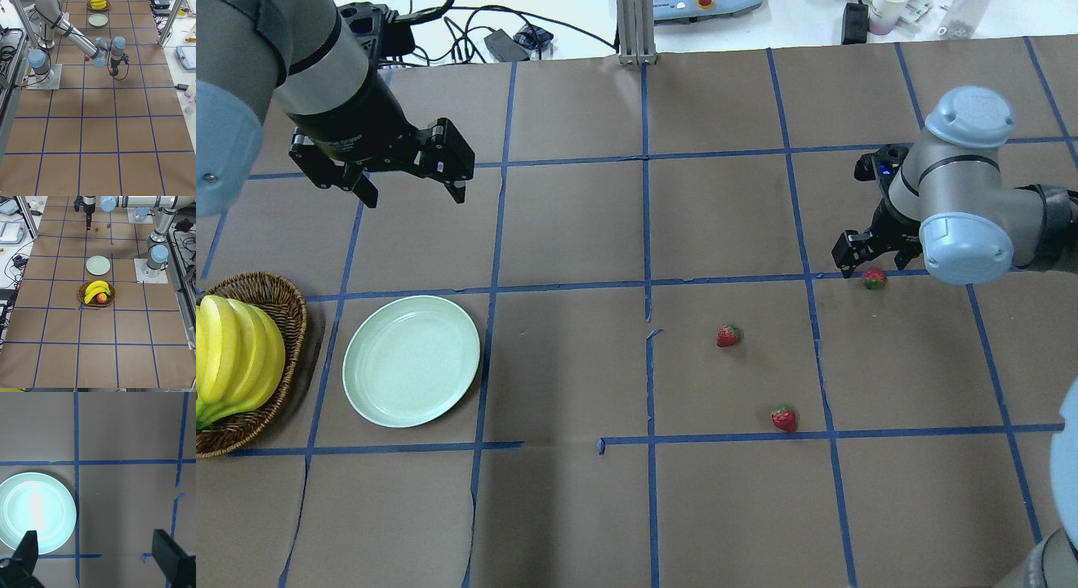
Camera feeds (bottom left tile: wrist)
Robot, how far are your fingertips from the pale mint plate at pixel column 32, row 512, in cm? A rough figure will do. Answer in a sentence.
The Euclidean distance from the gripper fingertips to the pale mint plate at pixel column 32, row 512 is 32cm.

